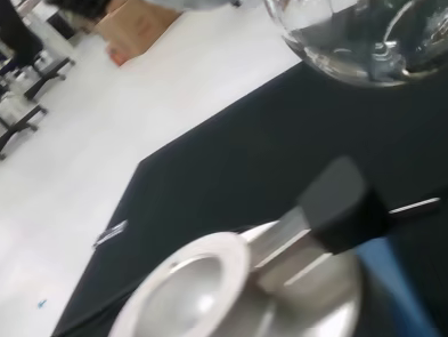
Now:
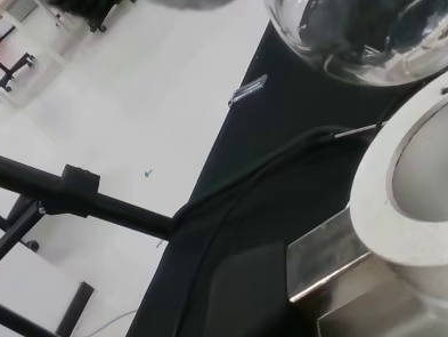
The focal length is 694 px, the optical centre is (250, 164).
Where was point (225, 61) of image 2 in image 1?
[122, 188]
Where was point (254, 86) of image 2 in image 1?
[116, 230]
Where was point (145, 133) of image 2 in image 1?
[40, 261]
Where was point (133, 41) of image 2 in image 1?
[32, 169]
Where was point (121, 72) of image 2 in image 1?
[18, 200]
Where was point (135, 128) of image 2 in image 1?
[29, 257]
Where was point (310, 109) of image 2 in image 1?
[155, 253]
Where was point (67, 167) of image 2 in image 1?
out of view
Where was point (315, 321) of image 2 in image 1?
out of view
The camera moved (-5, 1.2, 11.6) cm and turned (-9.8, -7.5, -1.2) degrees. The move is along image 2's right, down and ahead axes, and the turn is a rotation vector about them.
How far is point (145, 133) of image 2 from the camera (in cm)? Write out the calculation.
In image 1: (40, 261)
Lens distortion: small
Without the rotation = (40, 261) rotated by (9.8, 7.5, 1.2) degrees = (137, 137)
Shift in x = 137 - 145 = -8 px, too small to triangulate
Estimated depth ≈ 298.9 cm
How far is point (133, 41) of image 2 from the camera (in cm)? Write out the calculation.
In image 1: (32, 169)
Lens distortion: small
Without the rotation = (32, 169) rotated by (9.8, 7.5, 1.2) degrees = (127, 47)
Shift in x = 127 - 133 = -6 px, too small to triangulate
Estimated depth ≈ 426.0 cm
